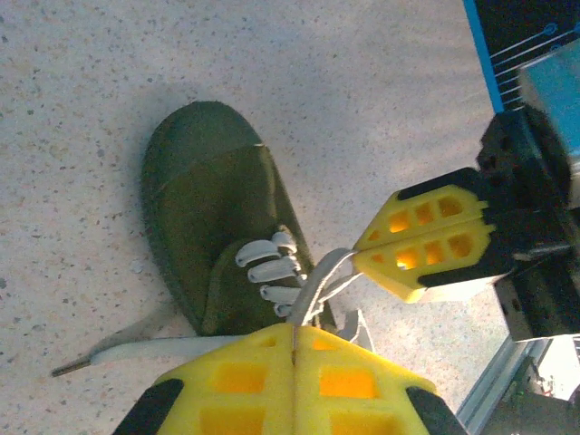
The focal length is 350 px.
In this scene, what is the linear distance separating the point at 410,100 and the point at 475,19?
387 millimetres

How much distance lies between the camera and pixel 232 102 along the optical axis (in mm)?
275

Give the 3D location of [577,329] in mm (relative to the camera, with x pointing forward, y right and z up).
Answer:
(150, 123, -48)

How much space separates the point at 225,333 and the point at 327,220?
152 mm

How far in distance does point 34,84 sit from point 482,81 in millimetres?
651

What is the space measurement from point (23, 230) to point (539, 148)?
9.86 inches

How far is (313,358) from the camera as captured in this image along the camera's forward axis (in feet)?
0.237

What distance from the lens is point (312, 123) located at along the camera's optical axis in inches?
12.91

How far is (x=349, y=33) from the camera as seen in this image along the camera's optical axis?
1.267 feet

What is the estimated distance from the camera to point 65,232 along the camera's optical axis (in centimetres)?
19.3

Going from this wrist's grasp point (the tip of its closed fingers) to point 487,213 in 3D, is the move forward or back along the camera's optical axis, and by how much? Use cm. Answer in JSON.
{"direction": "forward", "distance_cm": 6.1}

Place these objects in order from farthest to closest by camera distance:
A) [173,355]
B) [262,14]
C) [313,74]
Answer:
[313,74] → [262,14] → [173,355]

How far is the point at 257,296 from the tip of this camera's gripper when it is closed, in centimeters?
10.7

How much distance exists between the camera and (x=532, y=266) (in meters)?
0.160

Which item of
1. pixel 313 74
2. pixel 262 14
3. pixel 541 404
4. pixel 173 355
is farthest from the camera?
pixel 541 404

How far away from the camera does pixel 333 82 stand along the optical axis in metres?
0.357

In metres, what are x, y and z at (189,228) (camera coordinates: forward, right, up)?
(0.201, -0.057, -0.007)

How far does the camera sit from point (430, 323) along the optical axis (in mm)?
397

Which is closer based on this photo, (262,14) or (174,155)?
(174,155)

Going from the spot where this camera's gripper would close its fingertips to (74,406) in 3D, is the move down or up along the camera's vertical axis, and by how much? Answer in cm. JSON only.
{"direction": "down", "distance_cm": 6.6}

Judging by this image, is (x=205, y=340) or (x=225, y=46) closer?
(x=205, y=340)

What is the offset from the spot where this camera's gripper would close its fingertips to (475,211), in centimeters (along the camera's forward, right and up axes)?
(6.3, 8.1, 3.7)

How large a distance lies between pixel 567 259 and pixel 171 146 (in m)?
0.202

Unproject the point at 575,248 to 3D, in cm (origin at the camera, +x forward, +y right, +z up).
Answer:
(14.3, 11.7, -1.3)

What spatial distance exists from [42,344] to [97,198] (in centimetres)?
8.3

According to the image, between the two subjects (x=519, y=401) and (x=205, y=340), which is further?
(x=519, y=401)

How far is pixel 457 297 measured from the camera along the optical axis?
0.568 ft
